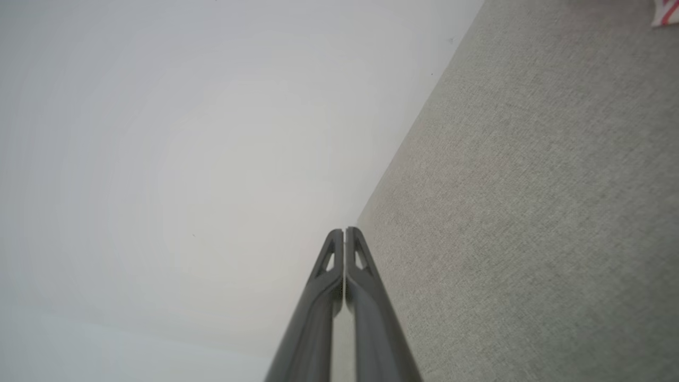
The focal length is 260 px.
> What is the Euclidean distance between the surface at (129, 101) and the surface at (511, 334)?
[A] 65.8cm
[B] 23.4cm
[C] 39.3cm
A
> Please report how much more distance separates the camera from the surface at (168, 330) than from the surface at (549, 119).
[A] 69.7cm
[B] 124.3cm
A
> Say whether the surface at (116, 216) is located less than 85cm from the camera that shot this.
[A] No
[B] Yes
B
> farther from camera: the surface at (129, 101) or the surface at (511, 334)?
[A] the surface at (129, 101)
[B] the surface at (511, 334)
A
